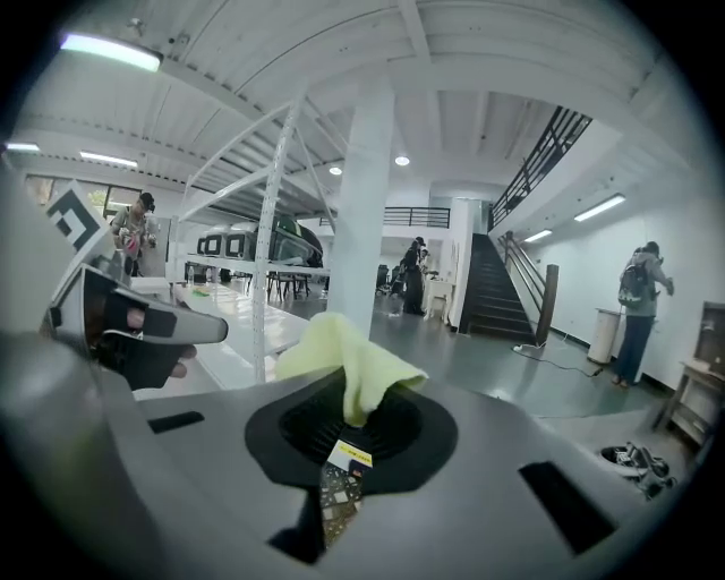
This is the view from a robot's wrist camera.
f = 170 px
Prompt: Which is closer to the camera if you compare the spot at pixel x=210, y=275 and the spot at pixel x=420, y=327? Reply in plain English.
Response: Comparing the spot at pixel x=210, y=275 with the spot at pixel x=420, y=327, the nearer to the camera is the spot at pixel x=210, y=275.

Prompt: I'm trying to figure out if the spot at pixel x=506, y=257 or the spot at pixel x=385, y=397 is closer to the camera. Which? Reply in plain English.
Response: In the comparison between the spot at pixel x=506, y=257 and the spot at pixel x=385, y=397, the closer to the camera is the spot at pixel x=385, y=397.

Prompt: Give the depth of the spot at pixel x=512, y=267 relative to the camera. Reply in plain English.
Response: The spot at pixel x=512, y=267 appears at a camera distance of 3.28 metres.

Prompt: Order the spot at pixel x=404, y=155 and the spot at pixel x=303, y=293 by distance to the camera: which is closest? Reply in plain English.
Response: Between the spot at pixel x=404, y=155 and the spot at pixel x=303, y=293, the one closer to the camera is the spot at pixel x=303, y=293.

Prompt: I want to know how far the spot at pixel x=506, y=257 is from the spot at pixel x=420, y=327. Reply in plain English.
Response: Going straight from the spot at pixel x=506, y=257 to the spot at pixel x=420, y=327 covers 3.28 metres.

